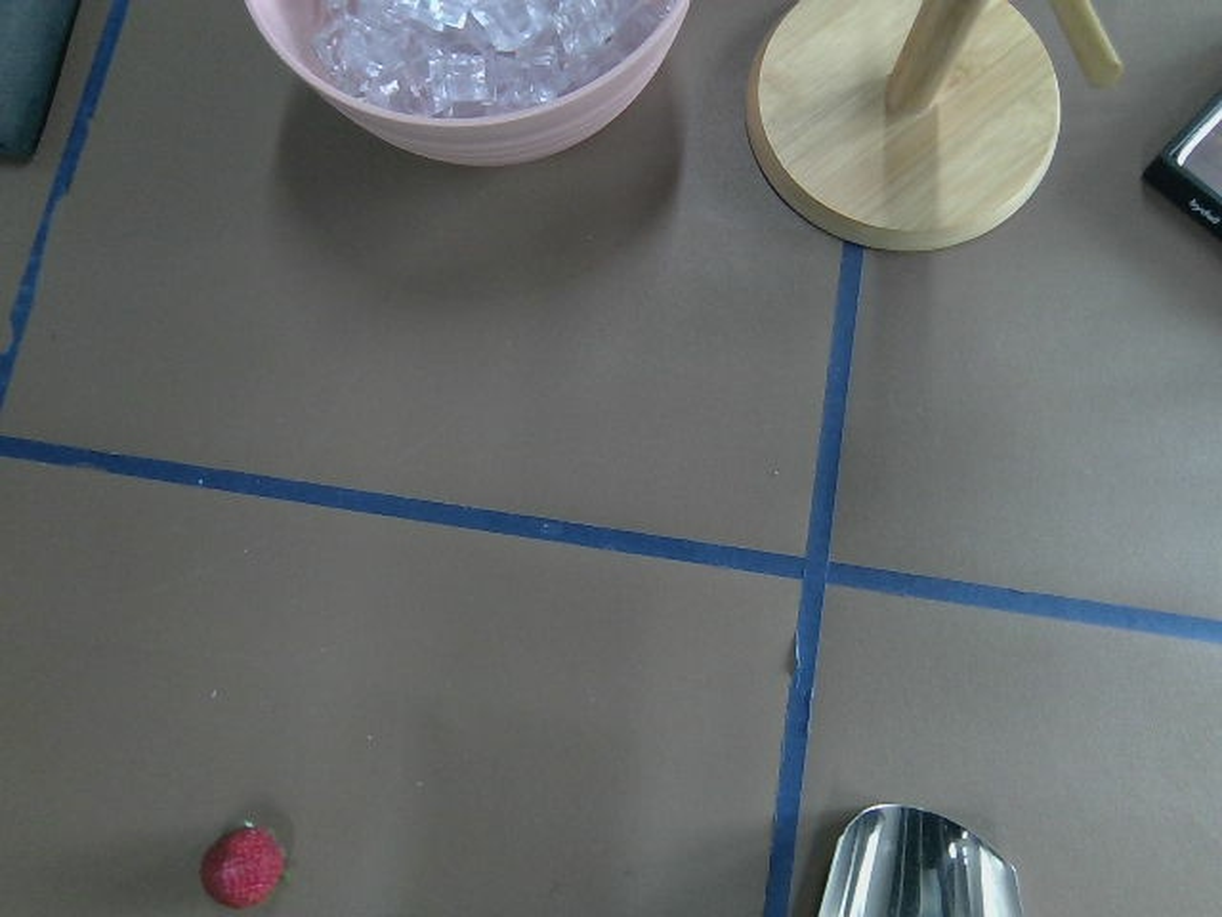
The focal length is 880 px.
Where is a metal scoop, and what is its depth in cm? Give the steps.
Location: (905, 860)
Opposite edges: (833, 860), (1003, 860)
Size in the image = 1003 - 833 = 170 px
True size ≈ 7.0 cm
Depth = focal length * true size / size in the image = 880 * 7.0 / 170 = 36.2 cm
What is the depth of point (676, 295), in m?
0.429
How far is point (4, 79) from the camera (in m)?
0.448
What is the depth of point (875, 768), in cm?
38.1
